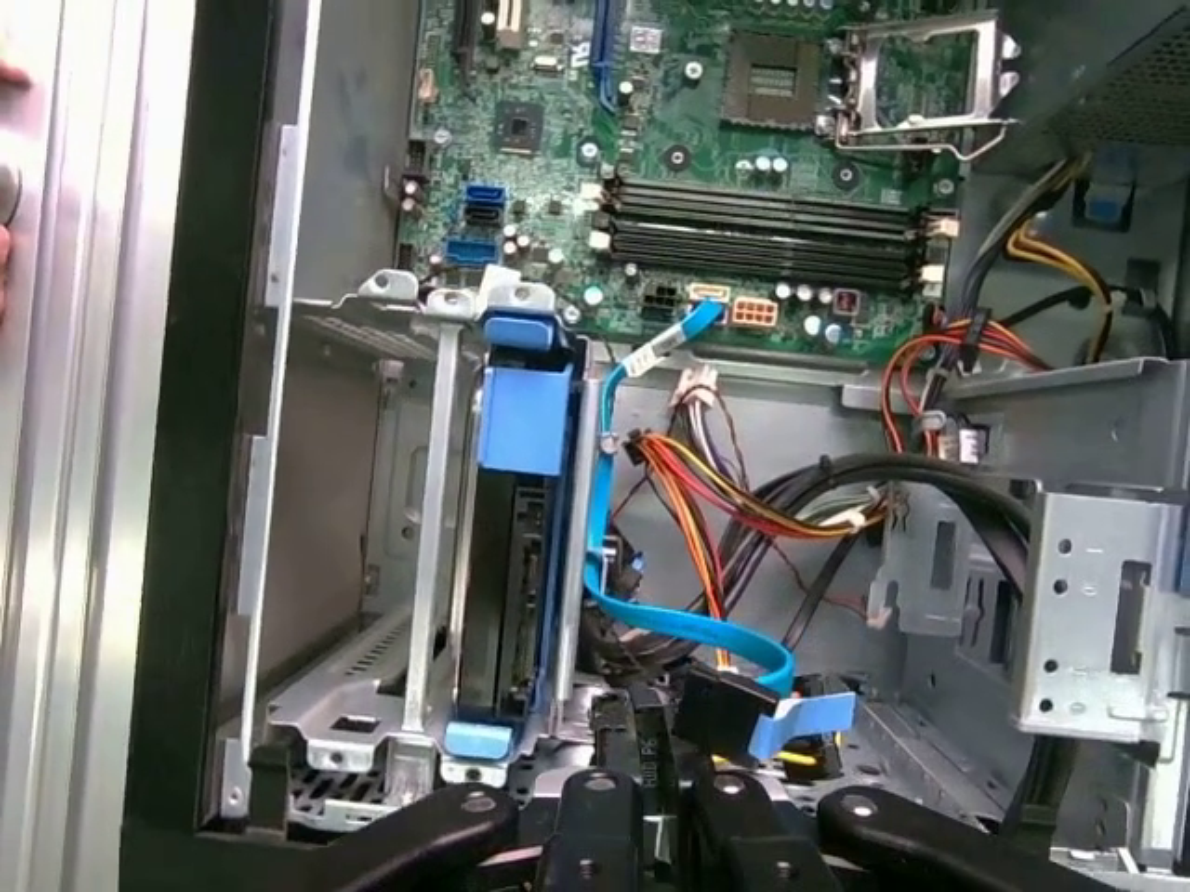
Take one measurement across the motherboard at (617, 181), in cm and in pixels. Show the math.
True span ≈ 24.8 cm
Edges: (402, 181), (958, 181)
Span in pixels = 958 - 402 = 556 px
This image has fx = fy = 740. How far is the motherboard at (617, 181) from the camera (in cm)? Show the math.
Depth = focal length * true span / span in pixels = 740 * 24.8 / 556 = 33.0 cm
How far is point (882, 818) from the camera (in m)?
0.104
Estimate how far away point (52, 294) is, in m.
0.356
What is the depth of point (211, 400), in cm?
17.6
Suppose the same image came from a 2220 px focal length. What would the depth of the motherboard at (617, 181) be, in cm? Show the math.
Depth = focal length * true span / span in pixels = 2220 * 24.8 / 556 = 99.0 cm
